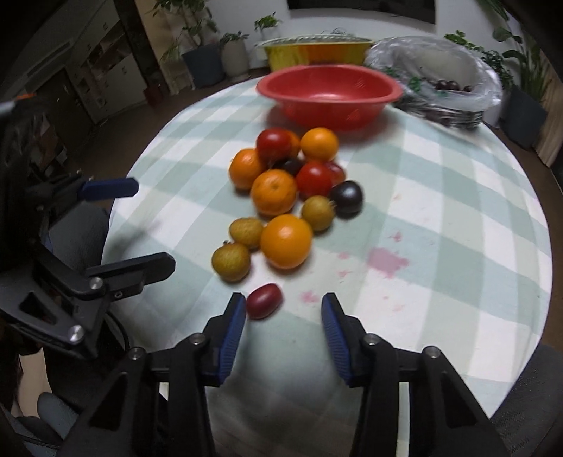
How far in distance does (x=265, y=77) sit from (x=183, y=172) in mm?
188

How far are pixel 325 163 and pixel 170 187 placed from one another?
18.2 centimetres

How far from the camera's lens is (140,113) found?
2.112m

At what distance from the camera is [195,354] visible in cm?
6.9

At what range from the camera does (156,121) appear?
1695mm

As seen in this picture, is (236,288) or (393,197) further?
(393,197)

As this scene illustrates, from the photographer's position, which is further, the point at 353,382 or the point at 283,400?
the point at 283,400

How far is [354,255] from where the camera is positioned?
154 millimetres

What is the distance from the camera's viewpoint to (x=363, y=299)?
136 mm

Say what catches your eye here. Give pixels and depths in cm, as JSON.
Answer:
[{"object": "small dark red fruit", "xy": [264, 300], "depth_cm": 13.2}, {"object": "red bowl", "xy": [328, 93], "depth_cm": 29.1}]

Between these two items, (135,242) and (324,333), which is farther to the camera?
(135,242)

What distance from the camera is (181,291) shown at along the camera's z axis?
0.160 m

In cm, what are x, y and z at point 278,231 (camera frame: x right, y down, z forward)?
(-0.2, -0.8, 13.9)

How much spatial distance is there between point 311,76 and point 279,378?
402 millimetres

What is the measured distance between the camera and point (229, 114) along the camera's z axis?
1.028ft

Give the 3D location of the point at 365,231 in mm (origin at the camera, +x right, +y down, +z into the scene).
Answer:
(66, -10, 163)

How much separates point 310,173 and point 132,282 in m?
0.149

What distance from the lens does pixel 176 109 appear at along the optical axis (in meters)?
1.723
